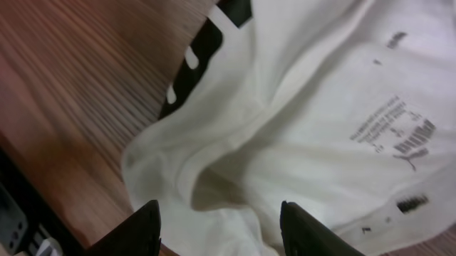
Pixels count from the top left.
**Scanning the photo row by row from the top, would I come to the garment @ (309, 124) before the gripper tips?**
yes

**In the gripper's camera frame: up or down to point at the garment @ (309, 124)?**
up

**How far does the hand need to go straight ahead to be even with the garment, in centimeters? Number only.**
4.1

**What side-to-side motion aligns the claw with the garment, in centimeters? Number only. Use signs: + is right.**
4.4

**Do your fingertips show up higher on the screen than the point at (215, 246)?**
yes

